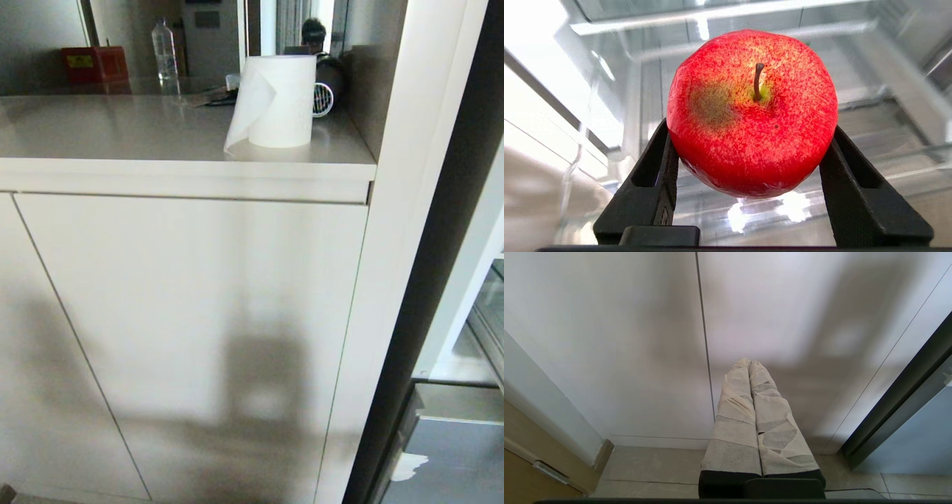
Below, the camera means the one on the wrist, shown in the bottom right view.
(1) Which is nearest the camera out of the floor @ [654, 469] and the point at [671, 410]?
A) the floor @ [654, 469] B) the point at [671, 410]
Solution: B) the point at [671, 410]
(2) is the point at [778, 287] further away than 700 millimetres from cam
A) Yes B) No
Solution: B) No
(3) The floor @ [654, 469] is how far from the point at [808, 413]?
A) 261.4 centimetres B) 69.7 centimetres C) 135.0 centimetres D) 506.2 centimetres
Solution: B) 69.7 centimetres
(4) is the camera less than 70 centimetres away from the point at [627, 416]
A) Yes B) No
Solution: B) No
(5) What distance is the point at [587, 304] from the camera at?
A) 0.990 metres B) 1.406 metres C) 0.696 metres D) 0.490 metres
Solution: D) 0.490 metres
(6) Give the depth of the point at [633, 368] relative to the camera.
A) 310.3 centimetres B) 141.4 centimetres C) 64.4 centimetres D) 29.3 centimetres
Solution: C) 64.4 centimetres
